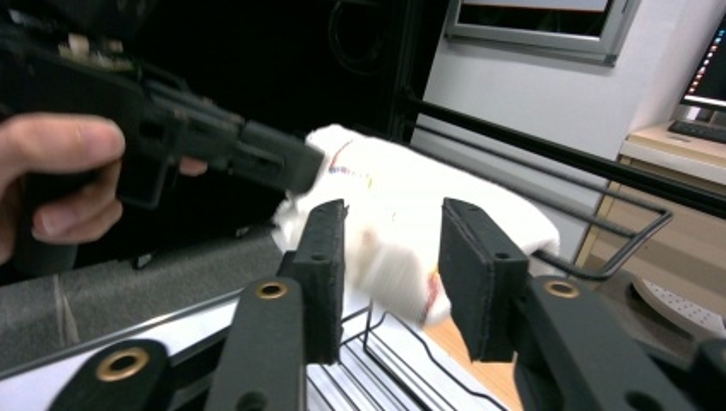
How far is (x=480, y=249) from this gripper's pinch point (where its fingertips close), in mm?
37

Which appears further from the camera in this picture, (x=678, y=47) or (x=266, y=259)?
(x=266, y=259)

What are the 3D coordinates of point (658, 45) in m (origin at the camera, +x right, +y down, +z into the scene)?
(0.797, -0.431, 0.995)

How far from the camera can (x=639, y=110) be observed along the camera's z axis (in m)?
1.075

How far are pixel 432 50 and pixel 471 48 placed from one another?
14.9 centimetres

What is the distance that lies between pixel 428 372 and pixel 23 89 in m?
0.402

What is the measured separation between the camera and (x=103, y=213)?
181 mm

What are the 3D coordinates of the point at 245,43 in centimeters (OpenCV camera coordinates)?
(-36.2, -50.2, 115.1)

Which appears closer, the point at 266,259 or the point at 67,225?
the point at 67,225

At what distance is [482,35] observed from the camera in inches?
52.81

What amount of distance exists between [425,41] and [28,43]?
1385mm

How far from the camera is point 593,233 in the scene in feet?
4.083

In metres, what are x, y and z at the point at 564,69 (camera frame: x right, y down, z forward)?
(0.644, -0.434, 1.179)

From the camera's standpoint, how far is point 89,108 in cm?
13.5

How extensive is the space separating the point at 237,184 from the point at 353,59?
0.660 m

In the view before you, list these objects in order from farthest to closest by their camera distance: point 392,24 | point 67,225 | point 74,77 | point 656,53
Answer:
1. point 392,24
2. point 656,53
3. point 67,225
4. point 74,77

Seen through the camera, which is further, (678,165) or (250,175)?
(678,165)

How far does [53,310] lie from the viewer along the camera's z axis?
118.4cm

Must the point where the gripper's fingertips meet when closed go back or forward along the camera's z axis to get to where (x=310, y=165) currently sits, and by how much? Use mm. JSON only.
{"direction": "forward", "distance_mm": 70}

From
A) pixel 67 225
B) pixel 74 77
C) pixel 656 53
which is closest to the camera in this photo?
pixel 74 77

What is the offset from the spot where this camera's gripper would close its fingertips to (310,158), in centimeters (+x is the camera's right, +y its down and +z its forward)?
(-3.4, -2.9, 6.9)

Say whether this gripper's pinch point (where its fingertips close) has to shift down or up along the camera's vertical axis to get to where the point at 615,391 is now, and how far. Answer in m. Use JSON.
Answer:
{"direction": "down", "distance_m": 0.017}

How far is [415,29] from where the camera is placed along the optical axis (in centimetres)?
126.6

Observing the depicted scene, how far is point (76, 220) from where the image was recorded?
0.546 feet

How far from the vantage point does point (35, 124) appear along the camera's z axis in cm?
12.9

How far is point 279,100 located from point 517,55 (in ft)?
2.754
